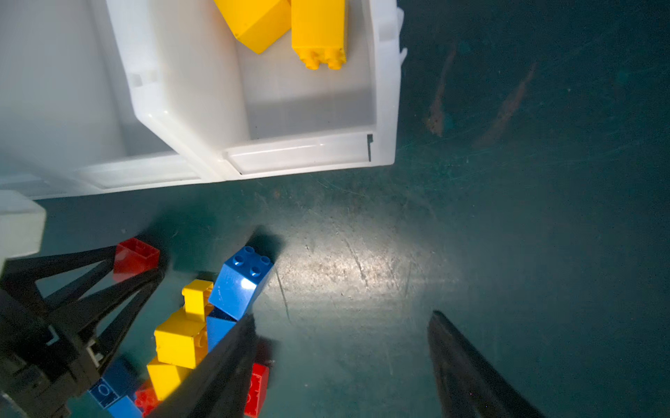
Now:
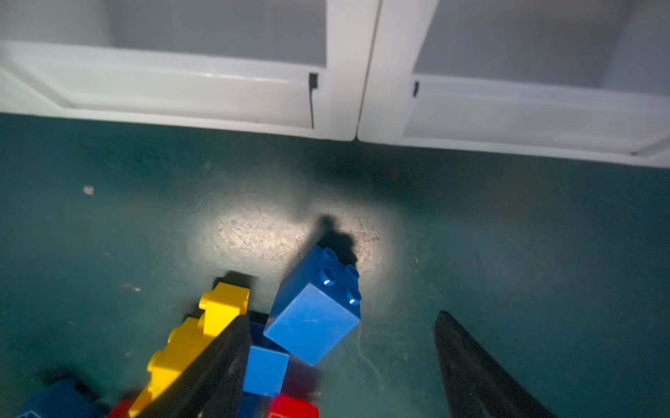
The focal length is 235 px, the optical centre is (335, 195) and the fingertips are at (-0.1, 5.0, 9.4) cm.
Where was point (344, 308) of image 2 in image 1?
[247, 279]
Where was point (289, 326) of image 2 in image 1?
[220, 294]
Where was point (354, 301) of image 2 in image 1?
[255, 274]
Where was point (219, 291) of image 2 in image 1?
[192, 284]
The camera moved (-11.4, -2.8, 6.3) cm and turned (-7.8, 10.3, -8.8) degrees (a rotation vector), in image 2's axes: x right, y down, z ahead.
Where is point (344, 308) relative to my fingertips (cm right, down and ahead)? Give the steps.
In image 1: (247, 279)
Lens distortion: small
Without the rotation = (247, 279) rotated by (7.8, -10.3, 8.8) degrees = (189, 232)
Disparity in x = 189 - 344 = -155 px
Pixels from centre = 189 - 335 = -146 px
Depth = (focal length × move right - pixels from centre × move ahead) / disparity = (235 × (-11.4) - (-146) × 6.3) / (-155) = (-2679 - (-919.8)) / (-155) = -1759.2 / (-155) = 11.3 cm
Right of the camera ≈ 0.4 cm
Down from the camera ≈ 5.2 cm
Offset = (right, down, depth) - fingertips = (0.4, 5.2, 11.3) - (-0.1, 5.0, 9.4) = (0.5, 0.2, 1.9) cm
Between the fingers? no
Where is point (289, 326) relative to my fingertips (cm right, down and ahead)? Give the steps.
In image 1: (220, 294)
Lens distortion: small
Without the rotation = (220, 294) rotated by (7.8, -10.3, 8.8) degrees = (156, 244)
Disparity in x = 156 - 289 = -133 px
Pixels from centre = 156 - 335 = -179 px
Depth = (focal length × move right - pixels from centre × move ahead) / disparity = (235 × (-11.4) - (-179) × 6.3) / (-133) = (-2679 - (-1127.7)) / (-133) = -1551.3 / (-133) = 11.7 cm
Right of the camera ≈ -2.3 cm
Down from the camera ≈ 6.1 cm
Offset = (right, down, depth) - fingertips = (-2.3, 6.1, 11.7) - (-0.1, 5.0, 9.4) = (-2.2, 1.1, 2.3) cm
Between the fingers? no
